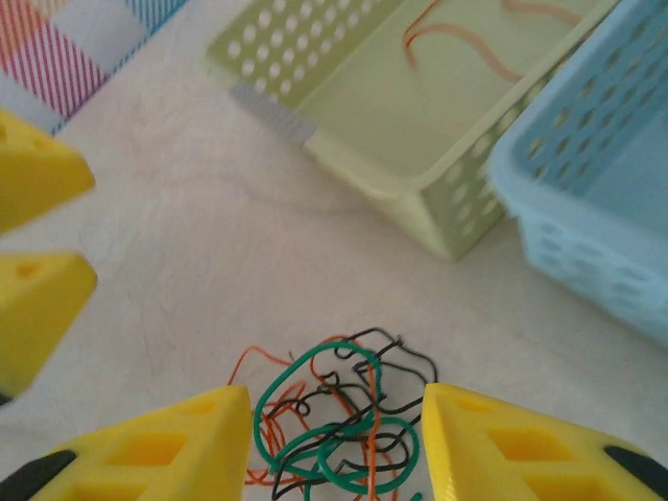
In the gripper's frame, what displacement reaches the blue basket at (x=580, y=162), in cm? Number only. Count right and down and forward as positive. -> (+10.8, -2.9, +11.0)
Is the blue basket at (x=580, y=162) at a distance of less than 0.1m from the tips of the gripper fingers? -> No
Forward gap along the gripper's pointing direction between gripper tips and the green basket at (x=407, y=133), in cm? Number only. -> 20.7
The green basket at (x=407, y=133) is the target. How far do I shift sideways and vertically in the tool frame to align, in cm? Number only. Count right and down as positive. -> (+4.9, -2.4)
